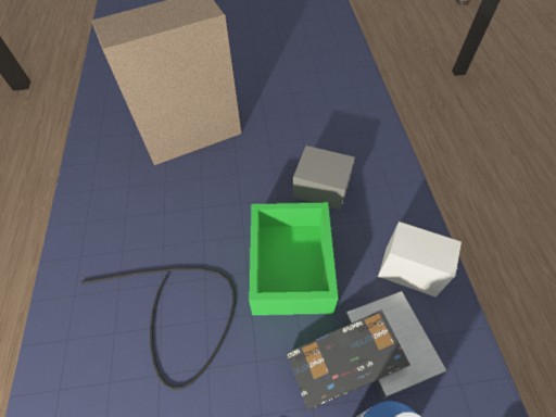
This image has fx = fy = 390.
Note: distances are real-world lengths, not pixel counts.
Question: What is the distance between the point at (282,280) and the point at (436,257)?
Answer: Approximately 0.186 m.

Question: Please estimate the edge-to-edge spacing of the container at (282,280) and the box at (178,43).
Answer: Approximately 0.171 m.

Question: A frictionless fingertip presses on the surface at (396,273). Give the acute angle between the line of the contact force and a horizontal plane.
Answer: Approximately 0 deg.

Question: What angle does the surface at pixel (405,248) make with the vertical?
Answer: Approximately 90 deg.

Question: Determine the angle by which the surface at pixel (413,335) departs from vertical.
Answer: Approximately 90 deg.

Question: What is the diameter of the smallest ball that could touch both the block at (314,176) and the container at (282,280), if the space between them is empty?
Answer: Approximately 0.029 m.

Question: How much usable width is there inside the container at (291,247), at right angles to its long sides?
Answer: Approximately 0.083 m.

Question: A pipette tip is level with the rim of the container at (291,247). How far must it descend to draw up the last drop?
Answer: Approximately 0.044 m.

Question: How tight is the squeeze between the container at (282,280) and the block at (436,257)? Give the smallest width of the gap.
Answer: Approximately 0.063 m.

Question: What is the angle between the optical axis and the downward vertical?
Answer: Approximately 33 deg.

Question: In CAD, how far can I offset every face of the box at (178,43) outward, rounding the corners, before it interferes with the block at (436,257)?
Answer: Approximately 0.299 m.

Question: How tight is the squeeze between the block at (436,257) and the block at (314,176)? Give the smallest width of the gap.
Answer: Approximately 0.084 m.

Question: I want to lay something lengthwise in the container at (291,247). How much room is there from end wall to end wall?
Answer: Approximately 0.113 m.

